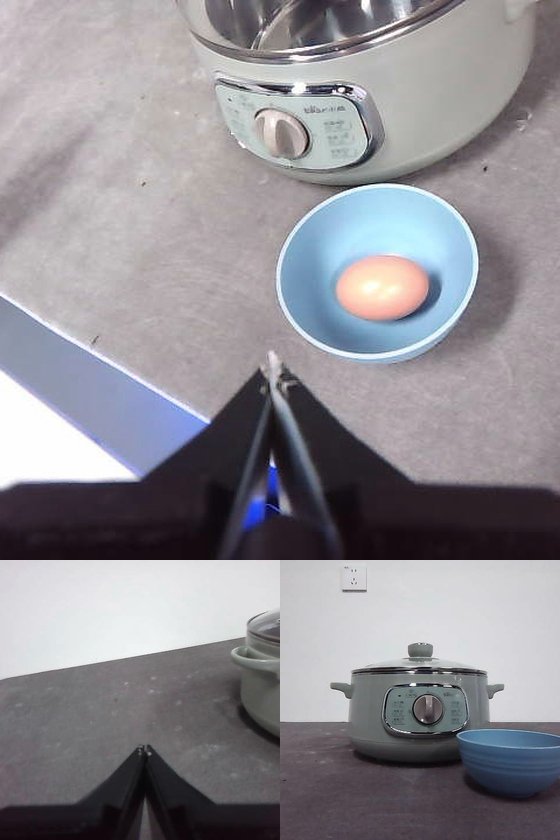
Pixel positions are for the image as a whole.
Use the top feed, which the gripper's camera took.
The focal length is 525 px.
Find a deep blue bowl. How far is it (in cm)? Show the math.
Pixel: (302, 262)
Edges: (289, 236), (466, 308)
Apparent span = sqrt((466 - 289)^2 + (308 - 236)^2) = 191 px
Actual span: about 12.0 cm
Depth = focal length * actual span / apparent span = 525 * 12.0 / 191 = 33.0 cm
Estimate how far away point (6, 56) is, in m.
0.703
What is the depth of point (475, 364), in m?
0.325
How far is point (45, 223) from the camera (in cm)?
51.6
